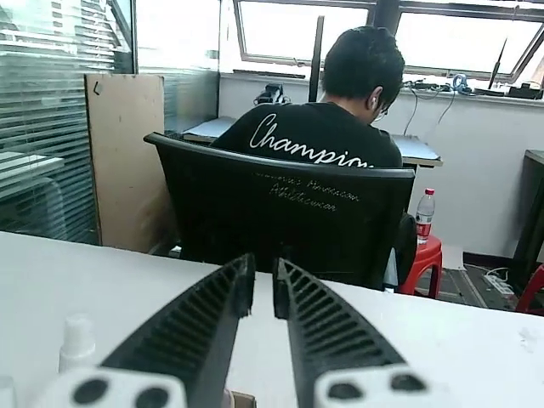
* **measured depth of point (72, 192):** 1.26 m
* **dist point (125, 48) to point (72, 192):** 0.57 m
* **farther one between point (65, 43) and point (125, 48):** point (125, 48)
